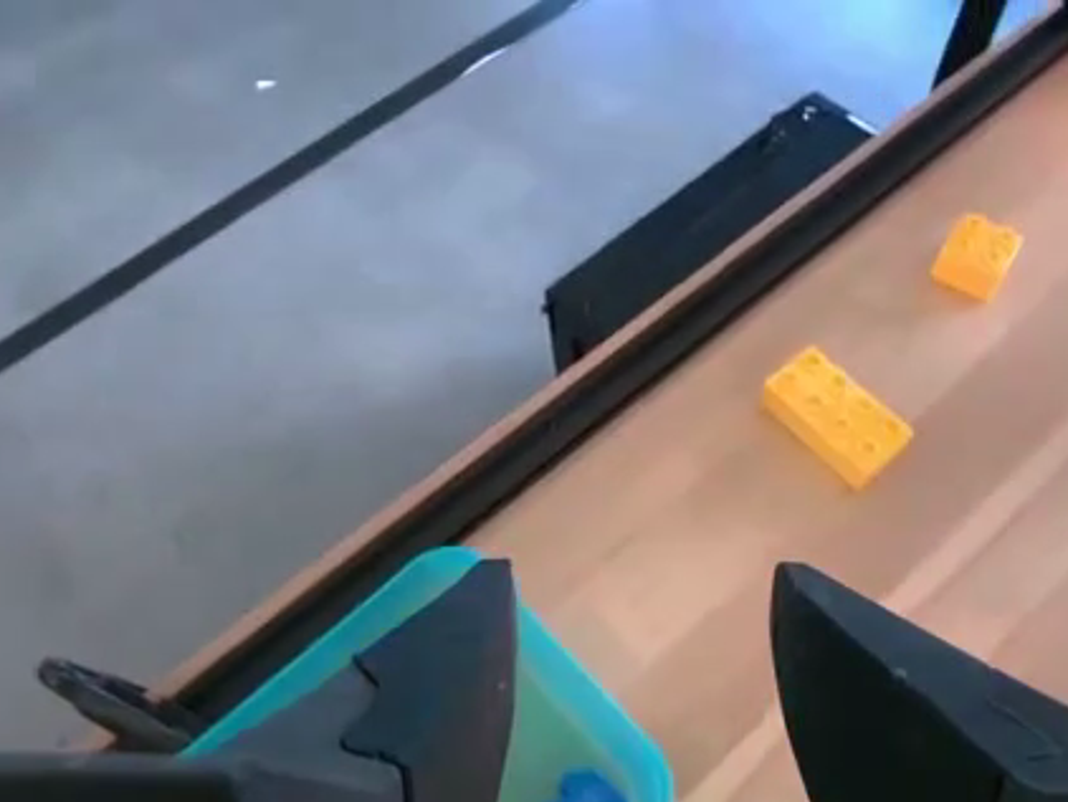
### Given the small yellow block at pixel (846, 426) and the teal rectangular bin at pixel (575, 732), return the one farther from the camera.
small yellow block

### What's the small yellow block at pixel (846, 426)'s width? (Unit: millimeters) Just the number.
36

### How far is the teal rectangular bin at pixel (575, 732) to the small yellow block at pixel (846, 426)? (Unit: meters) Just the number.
0.18

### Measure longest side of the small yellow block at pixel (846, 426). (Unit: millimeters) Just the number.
65

